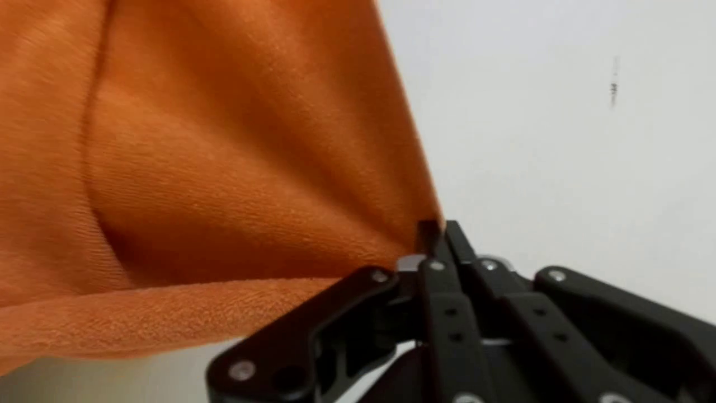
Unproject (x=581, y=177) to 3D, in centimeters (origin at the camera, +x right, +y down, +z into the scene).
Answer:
(17.1, -2.0, 31.8)

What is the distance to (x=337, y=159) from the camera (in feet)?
0.566

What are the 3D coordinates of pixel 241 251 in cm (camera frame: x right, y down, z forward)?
(-5.2, 2.1, 17.7)

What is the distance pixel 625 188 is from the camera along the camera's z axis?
32.0cm

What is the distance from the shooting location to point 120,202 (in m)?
0.181

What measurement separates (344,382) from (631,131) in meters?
0.323

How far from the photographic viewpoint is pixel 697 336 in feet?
0.308

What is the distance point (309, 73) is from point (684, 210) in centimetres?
31.8

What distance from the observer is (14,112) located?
0.626ft

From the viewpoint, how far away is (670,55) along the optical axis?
331mm

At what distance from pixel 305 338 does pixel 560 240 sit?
27.5cm

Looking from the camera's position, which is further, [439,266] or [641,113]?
[641,113]

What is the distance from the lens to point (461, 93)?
0.318 metres

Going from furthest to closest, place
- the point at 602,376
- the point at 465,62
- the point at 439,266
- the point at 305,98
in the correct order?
the point at 465,62 → the point at 305,98 → the point at 439,266 → the point at 602,376

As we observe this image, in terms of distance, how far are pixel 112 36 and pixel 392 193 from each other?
0.530 feet

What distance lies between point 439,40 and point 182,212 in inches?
9.37

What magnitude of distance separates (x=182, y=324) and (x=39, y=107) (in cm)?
13.5

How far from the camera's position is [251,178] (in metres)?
0.177

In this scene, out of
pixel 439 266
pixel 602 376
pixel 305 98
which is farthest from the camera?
pixel 305 98

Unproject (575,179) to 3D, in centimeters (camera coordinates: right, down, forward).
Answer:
(16.6, -1.8, 31.8)

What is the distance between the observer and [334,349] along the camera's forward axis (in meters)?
0.102

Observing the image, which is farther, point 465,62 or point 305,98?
point 465,62
